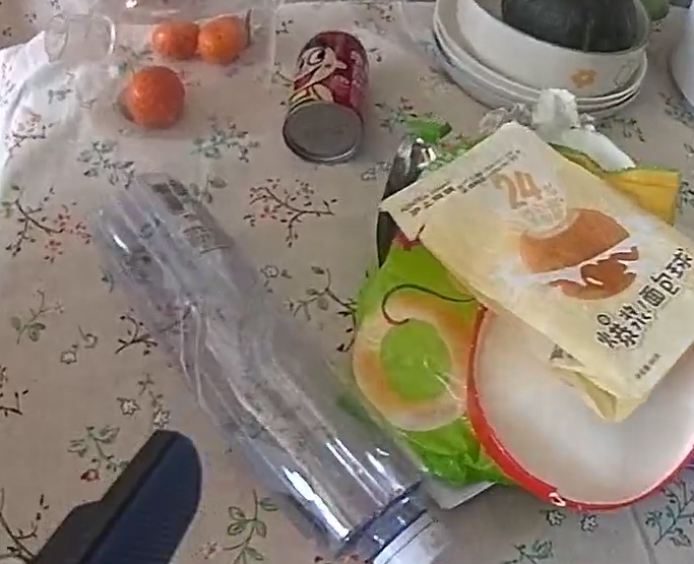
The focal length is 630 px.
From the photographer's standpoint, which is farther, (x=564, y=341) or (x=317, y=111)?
(x=317, y=111)

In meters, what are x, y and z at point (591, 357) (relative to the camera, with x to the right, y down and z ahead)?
(0.093, 0.029, 0.224)

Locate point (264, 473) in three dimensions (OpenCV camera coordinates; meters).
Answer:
(-0.037, 0.081, 0.257)

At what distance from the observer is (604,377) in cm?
22.0

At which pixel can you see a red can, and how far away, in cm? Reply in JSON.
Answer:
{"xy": [330, 95], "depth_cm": 36.9}

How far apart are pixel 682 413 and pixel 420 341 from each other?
12.6 centimetres

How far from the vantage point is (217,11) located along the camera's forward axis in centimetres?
42.8

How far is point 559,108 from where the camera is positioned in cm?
34.8

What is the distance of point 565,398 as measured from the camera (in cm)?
25.6

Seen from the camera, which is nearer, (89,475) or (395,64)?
(89,475)

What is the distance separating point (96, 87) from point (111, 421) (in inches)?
10.17

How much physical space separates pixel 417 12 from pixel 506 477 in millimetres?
414

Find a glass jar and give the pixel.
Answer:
[173,28]

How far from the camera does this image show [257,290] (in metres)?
0.285

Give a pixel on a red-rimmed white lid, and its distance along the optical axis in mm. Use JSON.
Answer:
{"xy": [584, 426], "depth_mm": 250}

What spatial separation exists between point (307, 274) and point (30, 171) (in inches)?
8.20

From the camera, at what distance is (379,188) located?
39.3 centimetres

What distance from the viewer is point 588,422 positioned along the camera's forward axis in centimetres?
25.1

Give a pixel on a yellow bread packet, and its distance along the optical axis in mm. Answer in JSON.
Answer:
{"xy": [569, 252], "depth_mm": 260}

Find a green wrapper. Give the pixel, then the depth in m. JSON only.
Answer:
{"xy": [401, 354], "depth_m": 0.289}

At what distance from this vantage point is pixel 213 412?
0.906 ft

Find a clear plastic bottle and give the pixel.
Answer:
(264,375)

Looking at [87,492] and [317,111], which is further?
[317,111]
